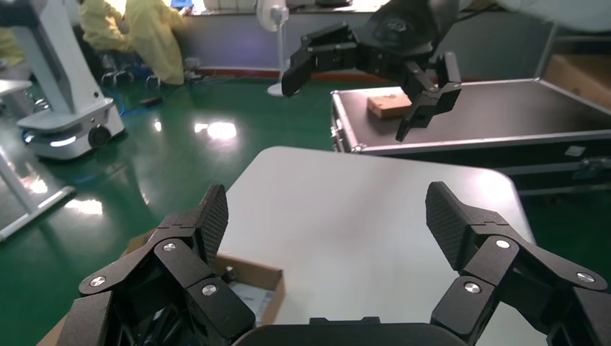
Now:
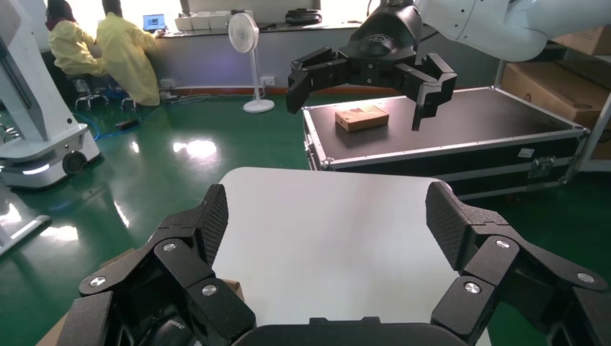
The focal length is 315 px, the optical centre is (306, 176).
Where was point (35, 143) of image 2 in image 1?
[63, 115]
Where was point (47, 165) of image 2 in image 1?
[74, 137]
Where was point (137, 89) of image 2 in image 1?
[162, 66]
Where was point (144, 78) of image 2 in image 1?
[170, 56]
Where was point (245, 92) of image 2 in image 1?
[270, 75]
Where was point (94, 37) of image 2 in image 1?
[122, 13]
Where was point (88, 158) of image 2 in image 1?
[112, 134]
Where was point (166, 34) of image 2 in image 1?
[193, 12]
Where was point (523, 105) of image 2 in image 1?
[571, 100]
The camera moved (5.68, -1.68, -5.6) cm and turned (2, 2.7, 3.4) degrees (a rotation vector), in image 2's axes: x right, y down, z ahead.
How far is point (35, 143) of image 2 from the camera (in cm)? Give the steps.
Match in image 1: (63, 115)
Lens distortion: small
With the camera's turn undone = (63, 115) rotated by (-2, -2.7, -3.4) degrees = (37, 140)
Parallax in y = 140 - 143 = -3 px, too small to triangulate
Depth by eye ~ 203.3 cm
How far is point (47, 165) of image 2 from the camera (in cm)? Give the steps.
Match in image 1: (74, 137)
Lens distortion: small
With the camera's turn undone = (74, 137) rotated by (-2, -2.7, -3.4) degrees = (49, 162)
Parallax in y = 162 - 165 = -3 px, too small to triangulate
Depth by eye ~ 197.5 cm
